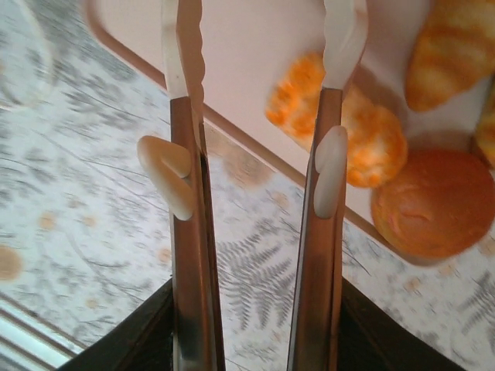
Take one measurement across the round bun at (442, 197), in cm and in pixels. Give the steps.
Actual size ~ 9.0 cm
Edge pixels: (396, 247), (479, 160)
Size in the image = sqrt((479 - 396)**2 + (247 - 160)**2) = 120 px
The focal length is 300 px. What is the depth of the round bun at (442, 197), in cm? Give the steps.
Distance = focal length * actual size / size in the image = 300 * 9.0 / 120 = 22.5 cm
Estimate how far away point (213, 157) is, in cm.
26.4
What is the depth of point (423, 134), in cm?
25.2
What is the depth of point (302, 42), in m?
0.238
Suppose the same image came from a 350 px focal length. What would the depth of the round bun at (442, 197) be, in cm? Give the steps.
Distance = focal length * actual size / size in the image = 350 * 9.0 / 120 = 26.2 cm
